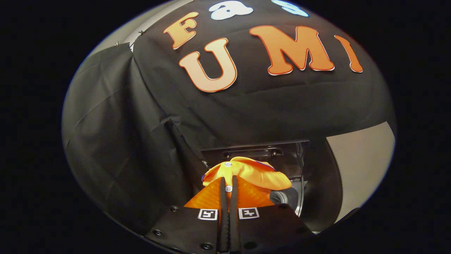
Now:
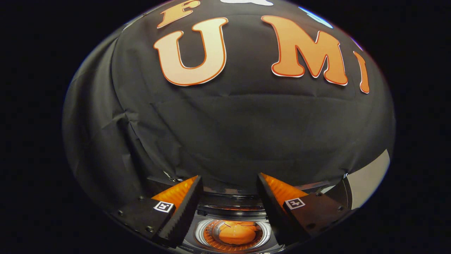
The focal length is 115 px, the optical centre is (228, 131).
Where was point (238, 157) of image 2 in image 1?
[261, 140]
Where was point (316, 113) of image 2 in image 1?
[313, 97]
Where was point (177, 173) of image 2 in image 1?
[213, 160]
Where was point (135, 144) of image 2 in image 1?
[180, 139]
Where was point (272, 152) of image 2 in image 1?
[287, 132]
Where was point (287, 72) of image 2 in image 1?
[280, 71]
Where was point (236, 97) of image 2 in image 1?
[250, 94]
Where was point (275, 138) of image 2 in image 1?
[285, 120]
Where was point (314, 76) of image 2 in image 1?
[301, 69]
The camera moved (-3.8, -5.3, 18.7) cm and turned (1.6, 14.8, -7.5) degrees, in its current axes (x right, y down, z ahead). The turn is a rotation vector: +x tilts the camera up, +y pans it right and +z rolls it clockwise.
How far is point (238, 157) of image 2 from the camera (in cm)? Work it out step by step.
Same point in image 1: (261, 140)
Lens distortion: too large to triangulate
Depth by eye ≈ 59.7 cm
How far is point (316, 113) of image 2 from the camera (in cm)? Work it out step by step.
Same point in image 1: (313, 97)
Lens distortion: too large to triangulate
Depth by eye ≈ 37.7 cm
